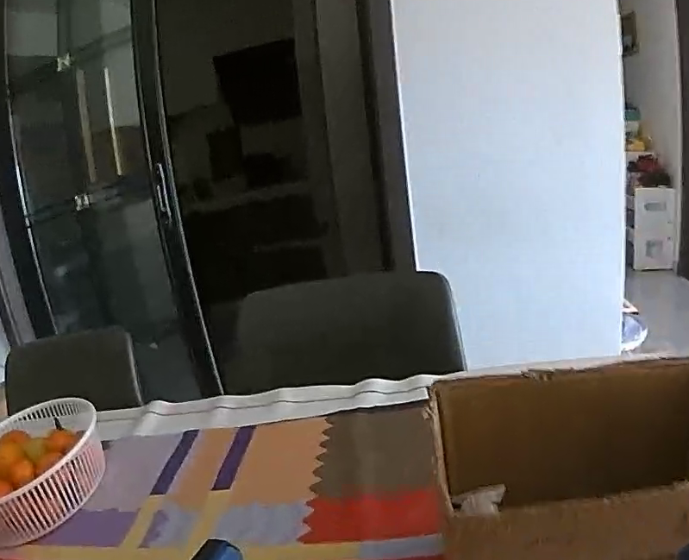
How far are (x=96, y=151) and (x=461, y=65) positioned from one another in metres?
1.195

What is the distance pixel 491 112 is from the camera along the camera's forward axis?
4.376 ft

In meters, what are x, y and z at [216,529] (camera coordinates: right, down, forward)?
(-0.142, 0.245, 0.491)

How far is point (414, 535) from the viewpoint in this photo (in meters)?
0.434

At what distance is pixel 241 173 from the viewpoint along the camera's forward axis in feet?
5.797

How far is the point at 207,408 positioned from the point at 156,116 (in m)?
1.156

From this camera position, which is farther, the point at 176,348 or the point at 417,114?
the point at 176,348

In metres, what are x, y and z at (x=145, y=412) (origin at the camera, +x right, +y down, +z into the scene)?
(-0.327, 0.193, 0.795)

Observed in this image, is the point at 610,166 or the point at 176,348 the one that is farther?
the point at 176,348

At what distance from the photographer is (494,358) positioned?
152.1cm

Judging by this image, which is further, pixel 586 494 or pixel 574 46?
pixel 574 46

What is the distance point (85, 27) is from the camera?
152.5 centimetres

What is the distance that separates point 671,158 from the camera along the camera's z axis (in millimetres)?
3136

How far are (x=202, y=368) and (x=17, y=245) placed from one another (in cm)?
90.1

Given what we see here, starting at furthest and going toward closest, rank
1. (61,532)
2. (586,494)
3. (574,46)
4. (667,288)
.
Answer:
(667,288)
(574,46)
(61,532)
(586,494)

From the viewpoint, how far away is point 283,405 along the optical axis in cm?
72.6

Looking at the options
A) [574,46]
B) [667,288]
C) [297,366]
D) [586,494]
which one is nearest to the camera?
[586,494]

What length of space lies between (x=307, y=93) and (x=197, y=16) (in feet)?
1.575

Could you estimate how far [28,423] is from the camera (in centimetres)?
69.6

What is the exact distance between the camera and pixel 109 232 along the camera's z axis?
5.702ft

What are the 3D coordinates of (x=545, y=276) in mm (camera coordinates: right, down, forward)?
(566, -21, 1437)

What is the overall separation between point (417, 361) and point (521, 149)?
2.603 ft

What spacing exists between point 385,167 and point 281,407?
33.93 inches
